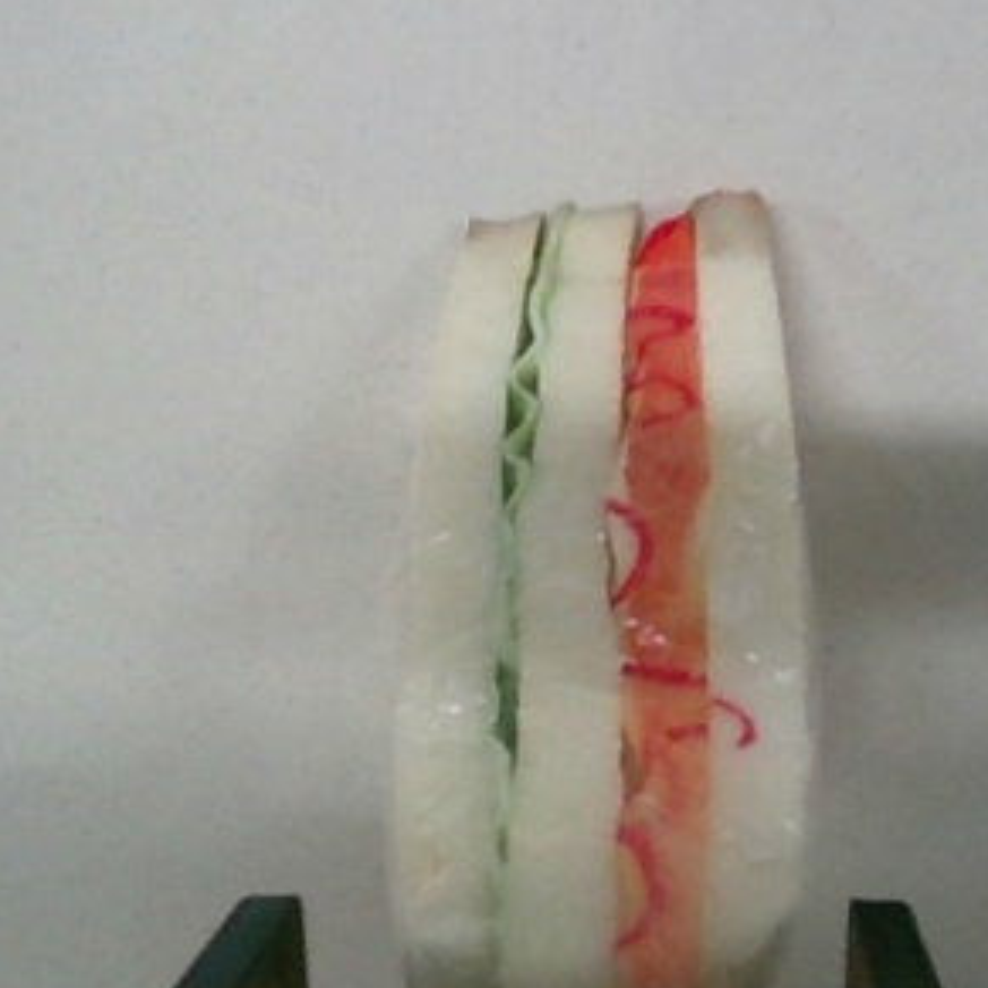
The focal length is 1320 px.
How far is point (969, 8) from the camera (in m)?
0.20
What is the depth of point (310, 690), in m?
0.23
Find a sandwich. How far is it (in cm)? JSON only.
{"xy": [609, 718], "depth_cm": 14.4}
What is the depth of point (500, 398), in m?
0.16
